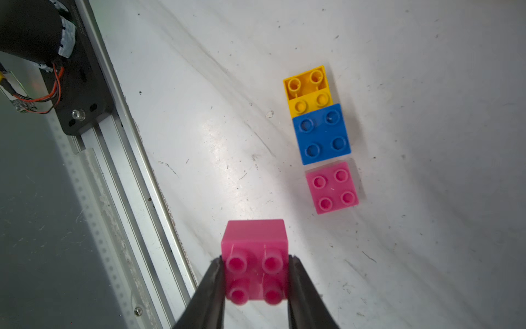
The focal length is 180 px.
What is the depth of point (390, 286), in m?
0.152
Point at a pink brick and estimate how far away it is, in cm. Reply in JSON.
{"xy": [254, 243], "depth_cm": 7.8}
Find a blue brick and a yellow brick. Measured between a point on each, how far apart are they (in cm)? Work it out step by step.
Blue brick: pixel (320, 129), depth ≈ 12.0 cm
Yellow brick: pixel (307, 90), depth ≈ 14.2 cm
Difference across the image ≈ 3.2 cm
Depth difference = 14.2 - 12.0 = 2.2 cm
Distance = √(difference across the image² + depth difference²) = √(3.2² + 2.2²) = 3.9 cm
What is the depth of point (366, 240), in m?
0.154
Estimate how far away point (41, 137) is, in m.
0.229
